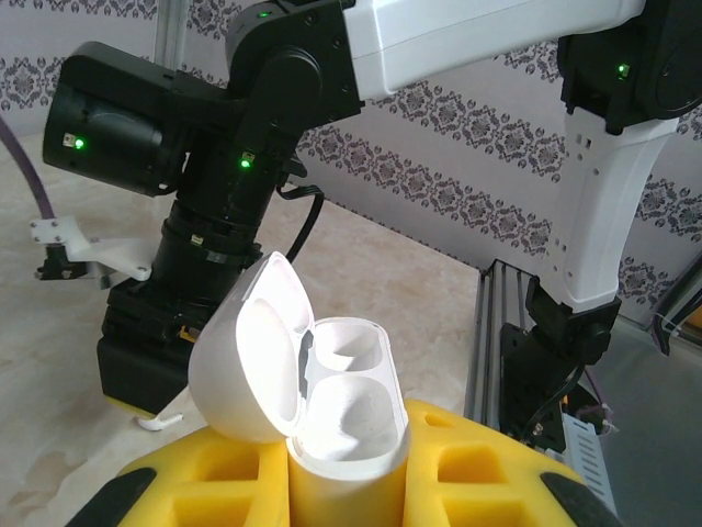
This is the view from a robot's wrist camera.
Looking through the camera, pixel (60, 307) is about 398 millimetres away.
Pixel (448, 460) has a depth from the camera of 68 millimetres.
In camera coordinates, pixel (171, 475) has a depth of 60 millimetres.
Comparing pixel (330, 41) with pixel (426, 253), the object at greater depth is pixel (426, 253).
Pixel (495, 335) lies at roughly 599 millimetres from the camera.
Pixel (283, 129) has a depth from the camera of 226 millimetres.
